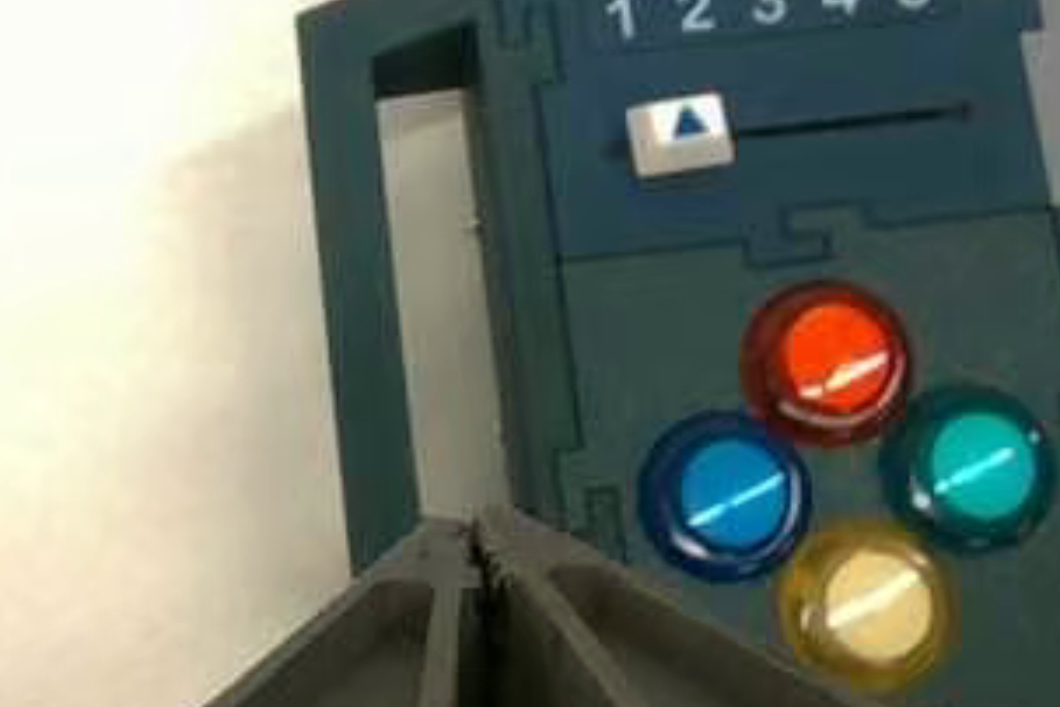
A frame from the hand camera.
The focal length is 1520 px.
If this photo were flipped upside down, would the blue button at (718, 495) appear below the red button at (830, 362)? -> no
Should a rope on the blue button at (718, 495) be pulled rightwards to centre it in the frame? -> no
